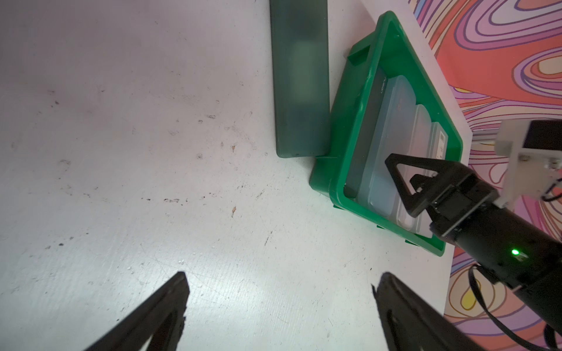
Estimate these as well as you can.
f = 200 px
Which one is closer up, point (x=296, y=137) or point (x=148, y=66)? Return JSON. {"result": "point (x=148, y=66)"}
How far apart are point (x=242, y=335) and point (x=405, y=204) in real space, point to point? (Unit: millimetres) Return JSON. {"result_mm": 235}
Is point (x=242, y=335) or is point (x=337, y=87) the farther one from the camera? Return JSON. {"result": "point (x=337, y=87)"}
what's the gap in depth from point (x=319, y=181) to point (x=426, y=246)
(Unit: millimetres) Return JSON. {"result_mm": 109}
